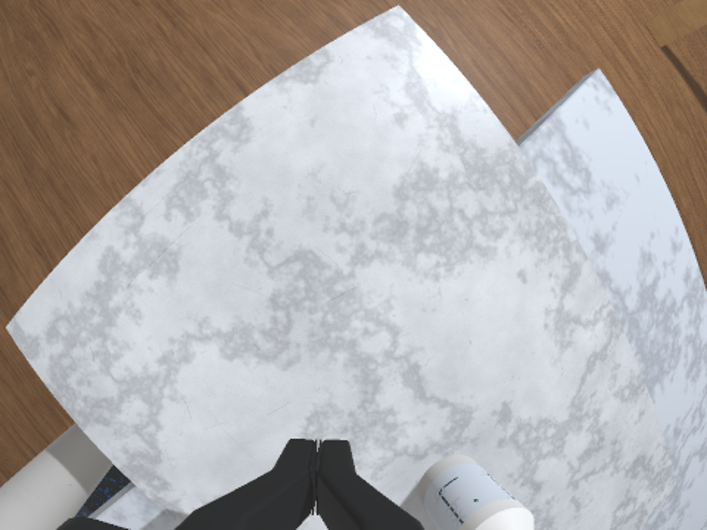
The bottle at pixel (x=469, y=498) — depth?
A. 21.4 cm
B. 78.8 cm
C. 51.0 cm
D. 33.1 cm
A
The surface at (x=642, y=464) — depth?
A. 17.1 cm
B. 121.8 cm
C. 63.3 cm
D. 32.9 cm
D
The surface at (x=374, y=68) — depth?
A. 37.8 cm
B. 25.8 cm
B
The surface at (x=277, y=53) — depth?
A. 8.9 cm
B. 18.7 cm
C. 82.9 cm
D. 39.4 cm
C
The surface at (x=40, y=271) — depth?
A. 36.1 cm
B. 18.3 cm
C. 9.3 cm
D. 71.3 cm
D
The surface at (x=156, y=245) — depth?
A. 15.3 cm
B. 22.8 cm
B
